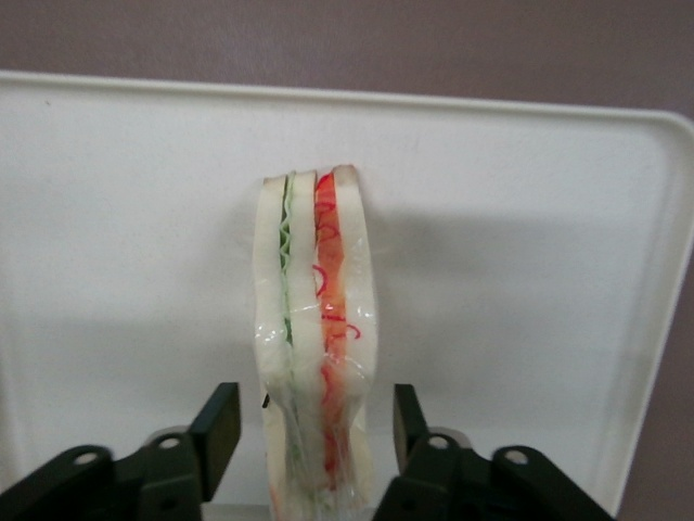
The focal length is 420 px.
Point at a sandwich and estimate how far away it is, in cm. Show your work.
Location: (316, 327)
Endpoints: (254, 344), (377, 342)
Apparent size = sqrt((377 - 254)^2 + (344 - 342)^2) = 123 px
Physical size ≈ 4.5 cm
Depth = focal length * physical size / apparent size = 420 * 4.5 / 123 = 15.4 cm
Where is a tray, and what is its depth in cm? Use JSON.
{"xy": [131, 216], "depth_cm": 21.5}
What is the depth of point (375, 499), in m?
0.27
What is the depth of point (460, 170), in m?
0.21
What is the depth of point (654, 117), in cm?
20.7
